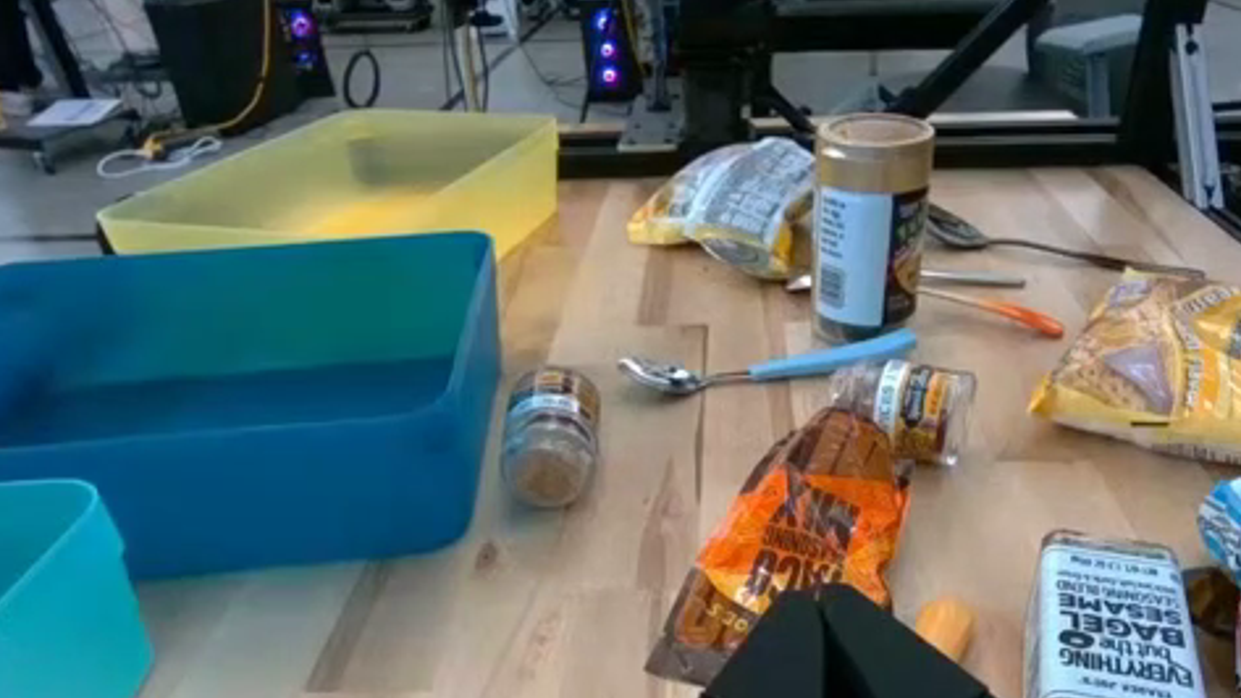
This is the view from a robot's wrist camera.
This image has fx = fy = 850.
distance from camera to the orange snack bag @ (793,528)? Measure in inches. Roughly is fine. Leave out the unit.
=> 12
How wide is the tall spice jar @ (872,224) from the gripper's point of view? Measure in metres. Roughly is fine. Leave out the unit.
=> 0.06
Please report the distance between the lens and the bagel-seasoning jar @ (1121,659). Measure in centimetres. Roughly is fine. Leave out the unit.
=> 23
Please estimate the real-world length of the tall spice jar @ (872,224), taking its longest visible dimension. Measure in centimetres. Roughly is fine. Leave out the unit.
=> 11
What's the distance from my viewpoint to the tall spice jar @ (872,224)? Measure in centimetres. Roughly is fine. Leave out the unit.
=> 43
